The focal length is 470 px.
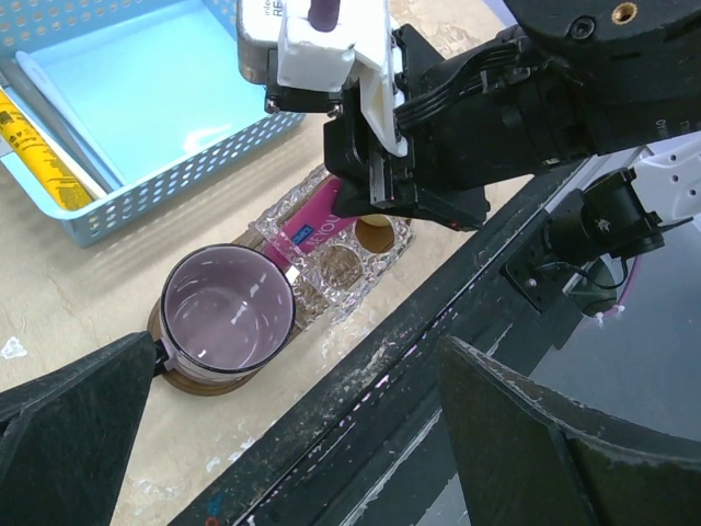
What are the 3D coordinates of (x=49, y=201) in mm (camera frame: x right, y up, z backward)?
(-208, 43, -310)

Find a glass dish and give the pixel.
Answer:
(340, 263)

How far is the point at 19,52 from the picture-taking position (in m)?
0.408

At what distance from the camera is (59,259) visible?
1.235 ft

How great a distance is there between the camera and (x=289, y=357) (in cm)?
43.0

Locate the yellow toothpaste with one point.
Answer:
[27,132]

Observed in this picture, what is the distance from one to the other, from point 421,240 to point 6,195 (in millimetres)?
403

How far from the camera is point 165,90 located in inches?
18.39

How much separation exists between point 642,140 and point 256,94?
419 millimetres

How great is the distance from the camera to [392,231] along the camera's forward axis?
0.388 meters

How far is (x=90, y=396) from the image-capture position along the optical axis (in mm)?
102

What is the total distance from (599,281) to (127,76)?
0.577 m

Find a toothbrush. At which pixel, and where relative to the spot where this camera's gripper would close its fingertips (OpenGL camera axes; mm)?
[39, 103], offset (-260, 168, -254)

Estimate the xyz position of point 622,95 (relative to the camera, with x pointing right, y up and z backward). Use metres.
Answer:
(0.071, 0.044, -0.129)

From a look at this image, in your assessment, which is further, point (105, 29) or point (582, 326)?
point (582, 326)

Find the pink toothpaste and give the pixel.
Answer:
(318, 225)

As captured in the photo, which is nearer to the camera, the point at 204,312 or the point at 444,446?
the point at 204,312

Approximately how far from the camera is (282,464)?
1.309 ft

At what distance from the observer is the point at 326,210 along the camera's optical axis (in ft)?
1.030

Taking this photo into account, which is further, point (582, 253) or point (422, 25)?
point (422, 25)

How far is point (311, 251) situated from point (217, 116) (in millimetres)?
222
